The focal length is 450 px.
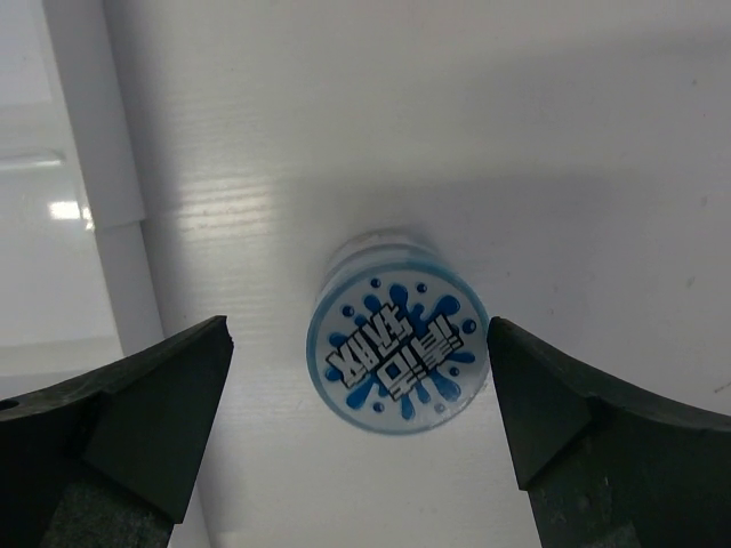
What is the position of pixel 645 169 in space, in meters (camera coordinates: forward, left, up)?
(0.210, -0.128, 0.048)

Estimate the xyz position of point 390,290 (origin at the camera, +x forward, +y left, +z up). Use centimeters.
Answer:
(14.7, -0.5, -0.6)

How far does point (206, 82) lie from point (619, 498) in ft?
0.67

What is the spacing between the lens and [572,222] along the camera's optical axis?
0.21 m

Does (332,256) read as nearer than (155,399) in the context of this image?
No

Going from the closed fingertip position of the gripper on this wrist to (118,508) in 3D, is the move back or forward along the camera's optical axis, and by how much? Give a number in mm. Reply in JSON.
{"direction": "back", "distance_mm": 64}

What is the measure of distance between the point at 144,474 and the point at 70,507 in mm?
22

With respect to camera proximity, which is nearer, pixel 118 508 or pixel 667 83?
pixel 118 508

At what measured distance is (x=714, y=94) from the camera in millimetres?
203

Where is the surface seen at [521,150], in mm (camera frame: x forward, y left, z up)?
(205, -67, 55)

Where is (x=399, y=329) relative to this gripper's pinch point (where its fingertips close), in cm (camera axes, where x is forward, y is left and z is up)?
(0.1, -1.4, -0.1)

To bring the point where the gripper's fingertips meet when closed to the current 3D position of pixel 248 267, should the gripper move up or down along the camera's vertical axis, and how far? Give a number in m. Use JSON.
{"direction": "up", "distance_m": 0.020}

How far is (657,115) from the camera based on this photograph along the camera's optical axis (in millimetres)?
204

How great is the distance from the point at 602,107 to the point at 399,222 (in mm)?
106

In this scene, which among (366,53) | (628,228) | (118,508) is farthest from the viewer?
(628,228)

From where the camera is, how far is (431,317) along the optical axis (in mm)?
150

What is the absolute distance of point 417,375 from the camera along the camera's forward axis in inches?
6.07

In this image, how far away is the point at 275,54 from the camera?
19.2cm

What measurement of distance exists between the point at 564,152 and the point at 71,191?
0.736 ft

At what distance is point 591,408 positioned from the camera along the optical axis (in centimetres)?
7.8

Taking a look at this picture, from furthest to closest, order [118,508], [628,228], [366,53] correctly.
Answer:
[628,228], [366,53], [118,508]

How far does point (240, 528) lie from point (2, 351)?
0.494 ft

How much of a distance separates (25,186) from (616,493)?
243 millimetres

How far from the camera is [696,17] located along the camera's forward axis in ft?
0.64

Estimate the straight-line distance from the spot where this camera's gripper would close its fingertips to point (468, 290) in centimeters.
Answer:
3.9

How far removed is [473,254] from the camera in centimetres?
21.5

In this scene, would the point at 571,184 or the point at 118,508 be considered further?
the point at 571,184
